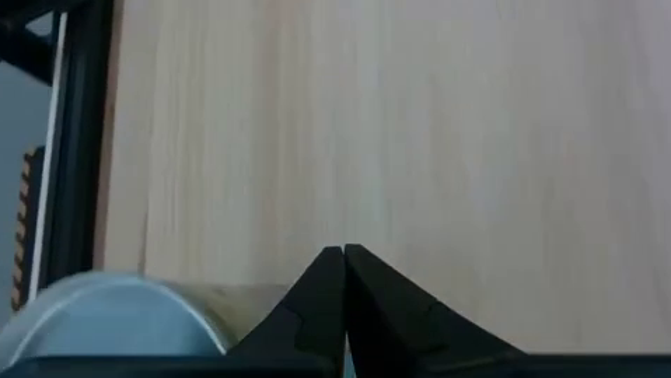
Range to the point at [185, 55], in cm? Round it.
About 21 cm from the camera.
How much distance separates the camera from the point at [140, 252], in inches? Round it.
The camera is 10 in from the point at [140, 252].
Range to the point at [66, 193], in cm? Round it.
It's roughly 25 cm from the lens.
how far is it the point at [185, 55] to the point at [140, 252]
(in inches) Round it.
That's roughly 4 in.
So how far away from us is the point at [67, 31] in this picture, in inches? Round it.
About 11 in from the camera.
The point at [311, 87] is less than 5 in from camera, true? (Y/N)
N.
